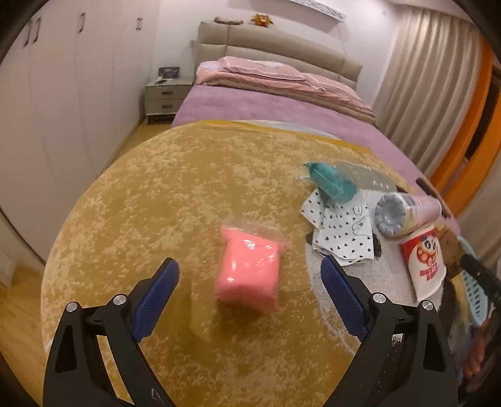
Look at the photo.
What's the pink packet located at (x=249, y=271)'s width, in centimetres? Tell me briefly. From the image, the width of the pink packet located at (x=249, y=271) is estimated at 4cm.
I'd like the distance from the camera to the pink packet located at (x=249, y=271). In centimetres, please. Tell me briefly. The camera sees the pink packet located at (x=249, y=271) at a depth of 12cm.
